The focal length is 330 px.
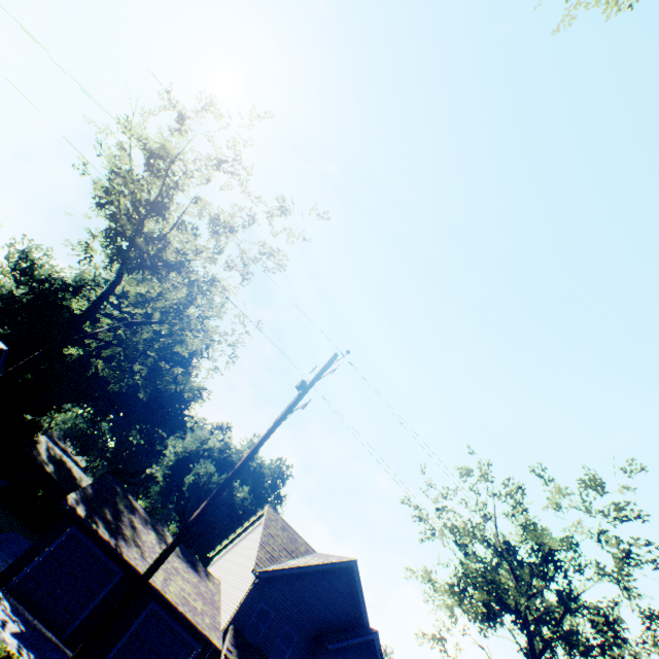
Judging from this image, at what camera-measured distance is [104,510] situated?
17.8 meters

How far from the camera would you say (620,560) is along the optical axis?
635 inches

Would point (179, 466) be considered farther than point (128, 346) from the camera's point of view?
Yes

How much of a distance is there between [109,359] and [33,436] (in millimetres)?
10742

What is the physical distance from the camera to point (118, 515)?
731 inches

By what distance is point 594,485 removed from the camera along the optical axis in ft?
55.3

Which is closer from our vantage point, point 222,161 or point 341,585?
point 222,161

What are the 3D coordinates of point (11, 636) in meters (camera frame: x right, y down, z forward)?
(-11.26, 10.89, 11.68)

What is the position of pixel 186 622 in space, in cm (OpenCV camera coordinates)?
(-735, 1510, 1698)

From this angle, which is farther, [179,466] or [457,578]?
[179,466]

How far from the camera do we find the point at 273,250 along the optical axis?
15602 millimetres

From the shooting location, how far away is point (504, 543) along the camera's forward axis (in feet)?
58.2

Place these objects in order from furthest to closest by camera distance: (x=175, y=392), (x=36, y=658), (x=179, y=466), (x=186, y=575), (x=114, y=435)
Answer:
1. (x=114, y=435)
2. (x=179, y=466)
3. (x=175, y=392)
4. (x=186, y=575)
5. (x=36, y=658)

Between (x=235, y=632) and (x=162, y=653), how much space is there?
3502 mm

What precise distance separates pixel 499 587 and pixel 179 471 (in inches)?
1881

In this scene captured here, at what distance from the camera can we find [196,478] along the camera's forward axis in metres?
45.8

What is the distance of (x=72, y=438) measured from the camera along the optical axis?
74.6m

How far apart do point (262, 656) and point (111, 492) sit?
41.1ft

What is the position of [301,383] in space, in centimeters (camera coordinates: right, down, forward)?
(-98, 188, 1145)

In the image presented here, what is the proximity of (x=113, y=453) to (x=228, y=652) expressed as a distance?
71721 millimetres

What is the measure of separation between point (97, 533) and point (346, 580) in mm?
15287

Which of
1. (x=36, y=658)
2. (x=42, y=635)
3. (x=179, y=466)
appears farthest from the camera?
(x=179, y=466)

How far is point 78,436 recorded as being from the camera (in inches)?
2840
